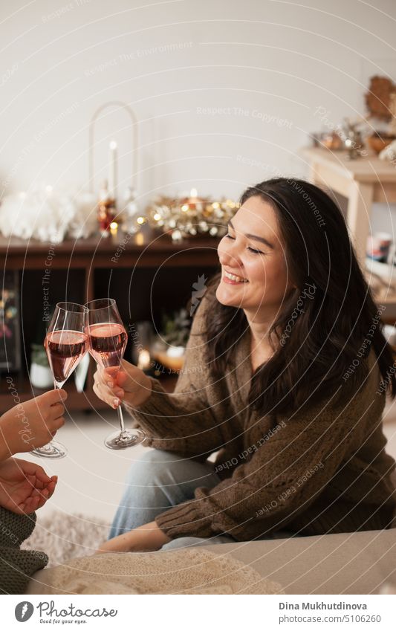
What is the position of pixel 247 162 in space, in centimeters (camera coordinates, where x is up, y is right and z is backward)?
(40, 13, -199)

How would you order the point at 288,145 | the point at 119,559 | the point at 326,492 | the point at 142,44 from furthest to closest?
the point at 288,145 > the point at 142,44 > the point at 326,492 > the point at 119,559

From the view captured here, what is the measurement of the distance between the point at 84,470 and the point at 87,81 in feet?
3.38

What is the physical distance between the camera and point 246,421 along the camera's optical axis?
4.25 feet

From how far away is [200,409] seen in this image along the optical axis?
53.6 inches

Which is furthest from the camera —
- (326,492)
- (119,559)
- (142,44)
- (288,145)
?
(288,145)

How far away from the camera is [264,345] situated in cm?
127

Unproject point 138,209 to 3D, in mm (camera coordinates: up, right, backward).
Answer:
(303, -170, -2178)

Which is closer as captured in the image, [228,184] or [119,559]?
[119,559]

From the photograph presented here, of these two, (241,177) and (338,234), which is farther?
(241,177)

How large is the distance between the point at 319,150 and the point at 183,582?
1522 millimetres

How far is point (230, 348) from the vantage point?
4.37 feet

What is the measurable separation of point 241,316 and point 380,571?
459 mm

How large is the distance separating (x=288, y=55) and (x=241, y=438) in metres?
0.90

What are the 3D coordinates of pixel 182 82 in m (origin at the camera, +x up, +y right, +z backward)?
(0.58, -0.04, -1.90)

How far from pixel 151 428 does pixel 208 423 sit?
0.36 ft

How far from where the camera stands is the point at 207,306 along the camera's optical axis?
4.43ft

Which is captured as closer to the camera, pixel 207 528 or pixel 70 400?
pixel 207 528

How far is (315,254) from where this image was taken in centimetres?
111

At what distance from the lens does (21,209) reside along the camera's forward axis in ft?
6.42

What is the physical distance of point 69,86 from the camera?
2.02 m

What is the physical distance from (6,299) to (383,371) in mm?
1130

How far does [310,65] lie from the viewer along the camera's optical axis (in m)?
1.94
